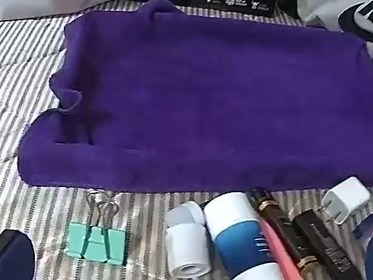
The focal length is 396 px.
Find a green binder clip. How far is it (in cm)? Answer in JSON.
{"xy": [96, 240], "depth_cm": 26.4}
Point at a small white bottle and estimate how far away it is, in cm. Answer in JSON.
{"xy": [186, 243], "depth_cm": 26.1}
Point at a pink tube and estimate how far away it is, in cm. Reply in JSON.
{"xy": [287, 263], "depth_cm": 27.2}
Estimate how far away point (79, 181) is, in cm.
30.1
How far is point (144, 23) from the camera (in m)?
0.430
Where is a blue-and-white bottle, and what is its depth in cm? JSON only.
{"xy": [250, 246], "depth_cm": 25.5}
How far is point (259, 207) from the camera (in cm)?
30.3
